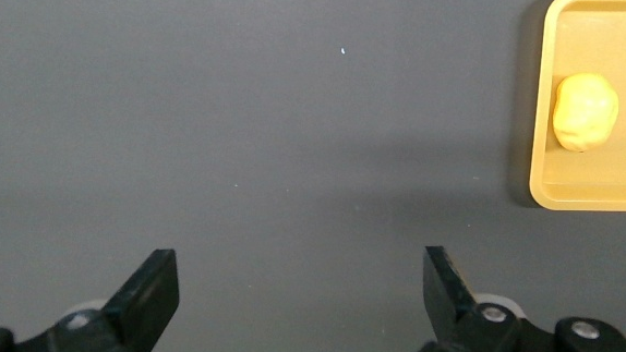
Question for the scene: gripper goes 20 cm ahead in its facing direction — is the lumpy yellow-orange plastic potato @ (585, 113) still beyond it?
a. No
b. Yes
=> b.
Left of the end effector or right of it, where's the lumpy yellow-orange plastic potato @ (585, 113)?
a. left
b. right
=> b.
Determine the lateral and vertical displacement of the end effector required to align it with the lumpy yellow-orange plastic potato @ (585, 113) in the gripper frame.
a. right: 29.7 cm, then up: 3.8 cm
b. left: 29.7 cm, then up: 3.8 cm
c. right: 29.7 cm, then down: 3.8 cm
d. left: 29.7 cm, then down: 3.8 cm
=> a.
